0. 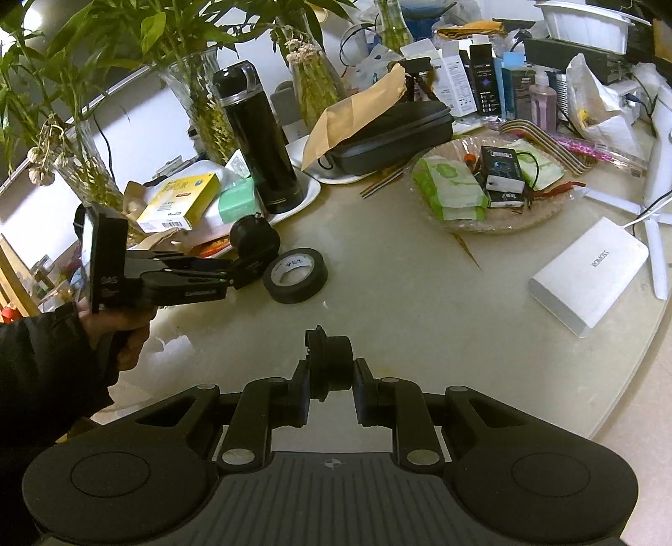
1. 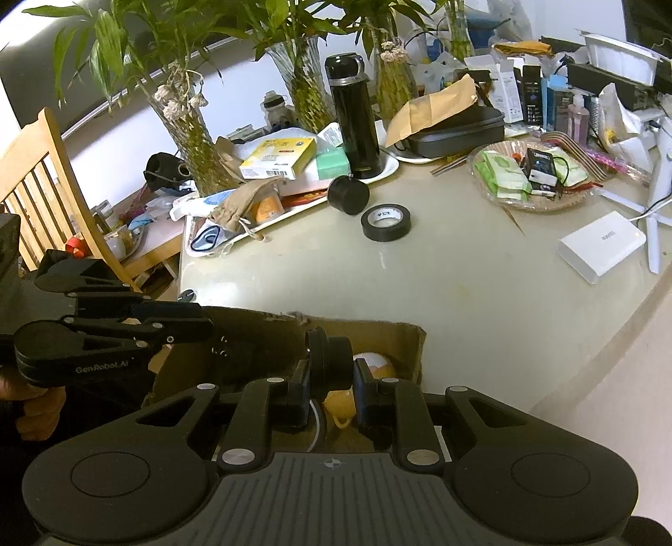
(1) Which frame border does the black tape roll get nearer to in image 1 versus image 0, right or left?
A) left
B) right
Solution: B)
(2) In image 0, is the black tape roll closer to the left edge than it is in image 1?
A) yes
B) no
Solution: A)
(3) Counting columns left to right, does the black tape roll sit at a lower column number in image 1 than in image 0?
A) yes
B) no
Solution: B)
